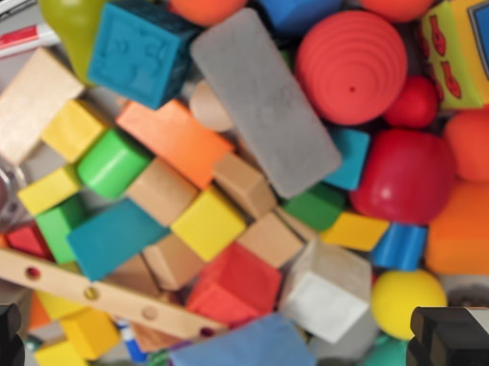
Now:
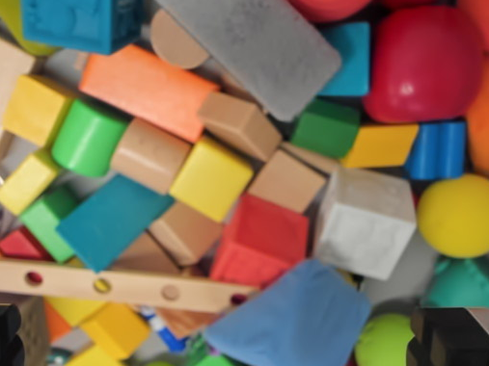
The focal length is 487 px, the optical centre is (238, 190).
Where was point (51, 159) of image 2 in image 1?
[76, 174]
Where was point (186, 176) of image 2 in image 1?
[189, 218]
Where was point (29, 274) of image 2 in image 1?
[29, 269]
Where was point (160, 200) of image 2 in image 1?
[158, 229]
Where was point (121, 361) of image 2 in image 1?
[87, 360]
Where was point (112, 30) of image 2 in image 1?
[163, 91]
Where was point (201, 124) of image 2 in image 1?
[211, 175]
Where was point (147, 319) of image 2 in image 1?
[119, 328]
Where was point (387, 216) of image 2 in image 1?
[347, 292]
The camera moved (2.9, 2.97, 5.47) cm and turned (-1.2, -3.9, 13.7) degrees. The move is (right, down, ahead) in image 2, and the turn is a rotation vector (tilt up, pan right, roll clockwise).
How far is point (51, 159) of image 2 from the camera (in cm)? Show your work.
Match in image 1: (76, 174)
Lens distortion: small
With the camera's turn undone = (76, 174) rotated by (1.2, 3.9, -13.7) degrees = (111, 198)
Shift in x = 111 − 51 = 60 px
Pixels from centre = 111 − 238 = -127 px
Depth = (focal length × move right − pixels from centre × move ahead) / shift = (487 × 2.9 − (-127) × 5.47) / 60 = (1412.3 − (-694.69)) / 60 = 2106.99 / 60 = 35.1 cm
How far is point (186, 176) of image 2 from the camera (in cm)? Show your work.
Match in image 1: (189, 218)
Lens distortion: small
With the camera's turn undone = (189, 218) rotated by (1.2, 3.9, -13.7) degrees = (229, 215)
Shift in x = 229 − 186 = 43 px
Pixels from centre = 229 − 238 = -9 px
Depth = (focal length × move right − pixels from centre × move ahead) / shift = (487 × 2.9 − (-9) × 5.47) / 43 = (1412.3 − (-49.23)) / 43 = 1461.53 / 43 = 34.0 cm
